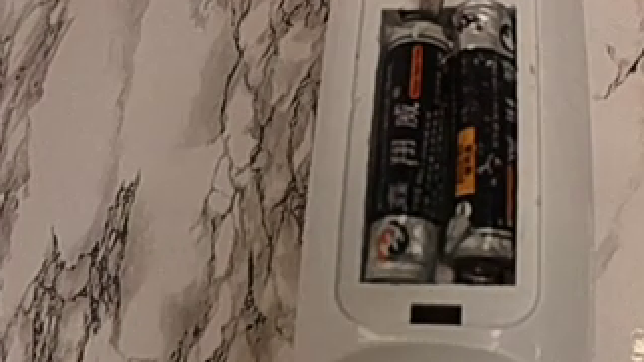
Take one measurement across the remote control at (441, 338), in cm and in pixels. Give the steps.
Actual size ≈ 4.1 cm
Edges: (297, 332), (590, 346)
Apparent size = sqrt((590 - 297)^2 + (346 - 332)^2) = 293 px
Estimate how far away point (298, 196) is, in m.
0.245
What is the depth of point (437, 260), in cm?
9.2
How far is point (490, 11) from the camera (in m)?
0.101
